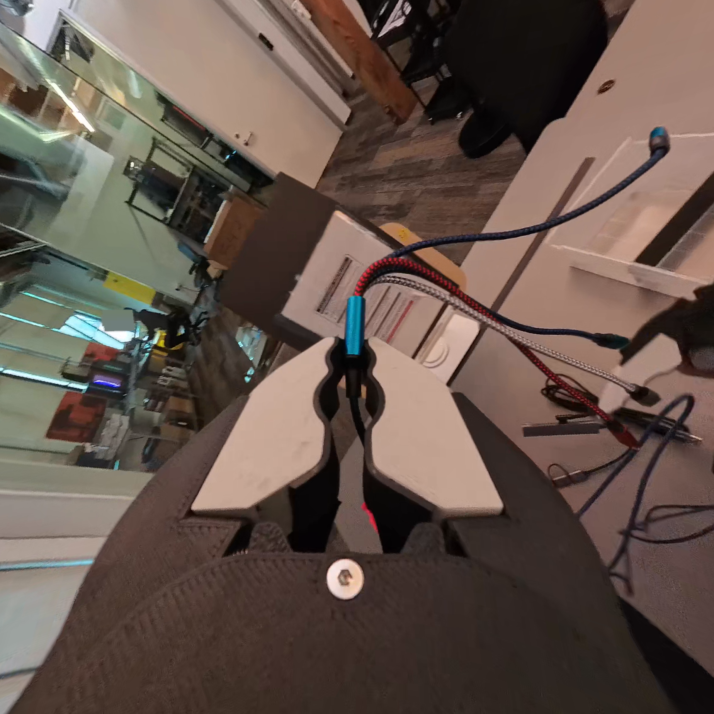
Query: Camera-to-spot at pixel column 682, row 63 range?
Result: 66cm.
Query: How far away does the spot at pixel column 36, row 24 sit from the point where this was shot?
Result: 244cm.
Query: I want to know how far the spot at pixel column 439, row 24 is from the camera.
Result: 210cm.
Query: Estimate depth: the spot at pixel column 282, row 247.
Result: 60cm.
Query: Say which is nearer to the lens: the spot at pixel column 266, row 77 or the spot at pixel column 459, row 317.
Result: The spot at pixel column 459, row 317.
Query: Give me the range from the camera to the spot at pixel column 406, row 49.
Result: 321cm.
